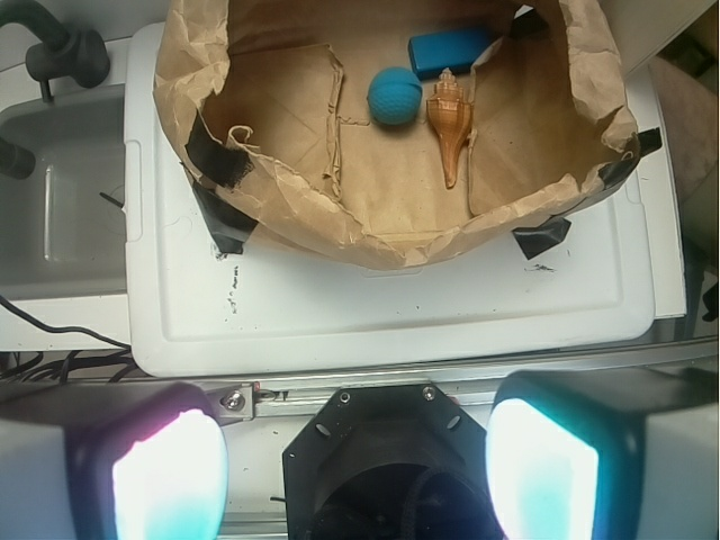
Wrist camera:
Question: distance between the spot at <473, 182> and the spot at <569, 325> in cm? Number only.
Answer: 13

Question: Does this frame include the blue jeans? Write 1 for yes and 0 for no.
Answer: 0

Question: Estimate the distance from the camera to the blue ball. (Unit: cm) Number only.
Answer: 26

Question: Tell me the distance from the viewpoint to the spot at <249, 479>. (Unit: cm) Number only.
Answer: 28

